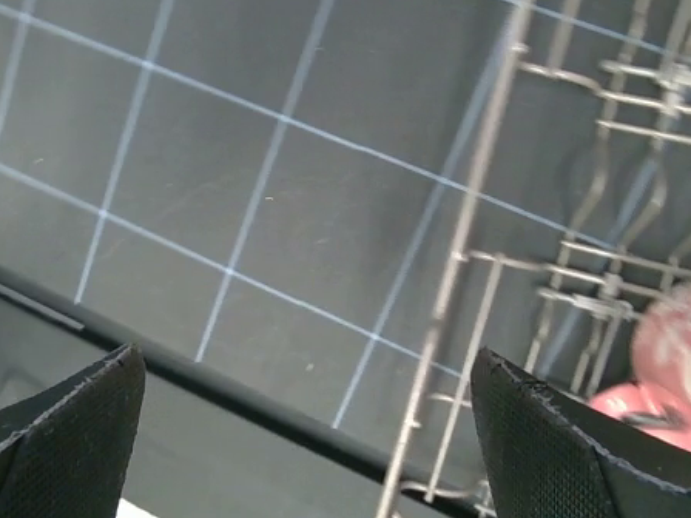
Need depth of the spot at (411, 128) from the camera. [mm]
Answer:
Roughly 375 mm
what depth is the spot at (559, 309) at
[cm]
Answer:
Roughly 37 cm
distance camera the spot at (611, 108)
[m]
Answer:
Roughly 0.35 m
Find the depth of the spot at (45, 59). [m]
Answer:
Roughly 0.42 m
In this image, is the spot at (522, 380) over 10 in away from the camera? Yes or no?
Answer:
No
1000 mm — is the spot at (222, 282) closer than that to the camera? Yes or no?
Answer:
Yes
